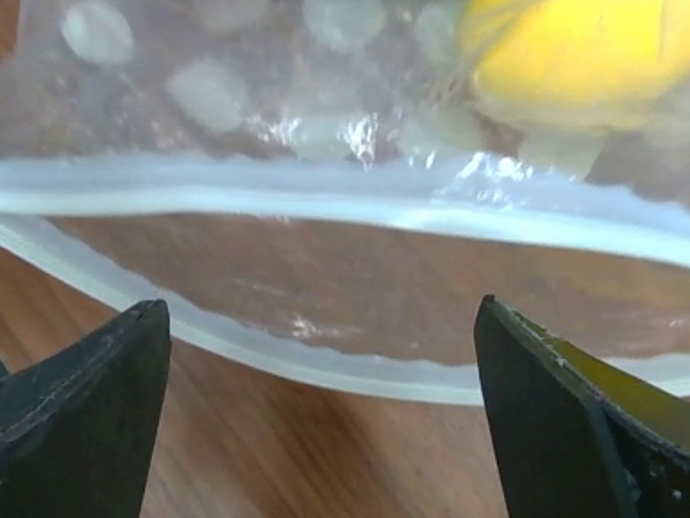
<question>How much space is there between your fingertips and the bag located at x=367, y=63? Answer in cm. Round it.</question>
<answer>About 12cm.</answer>
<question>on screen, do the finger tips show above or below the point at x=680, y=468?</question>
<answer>Above.</answer>
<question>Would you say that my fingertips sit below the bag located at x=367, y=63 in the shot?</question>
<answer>Yes.</answer>
